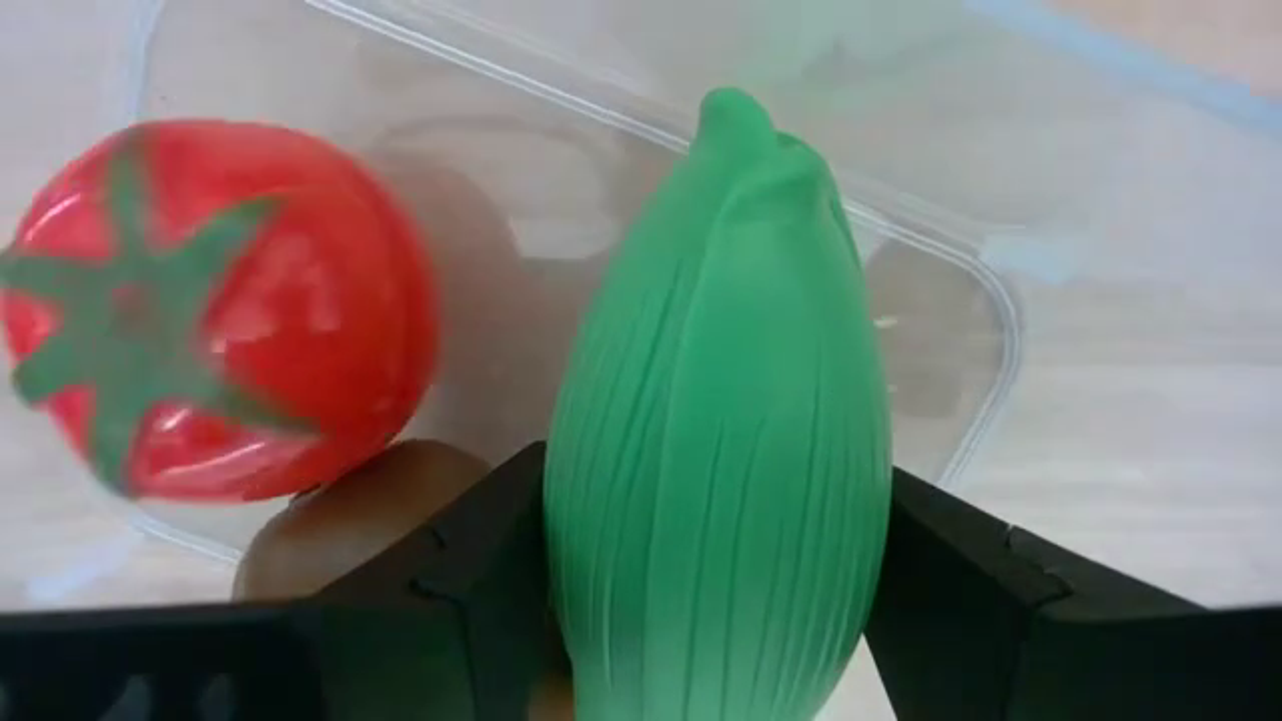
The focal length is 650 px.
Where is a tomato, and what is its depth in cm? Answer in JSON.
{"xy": [221, 293], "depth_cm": 7.6}
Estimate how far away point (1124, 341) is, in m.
0.120
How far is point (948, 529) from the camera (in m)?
0.075
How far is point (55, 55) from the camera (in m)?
0.115
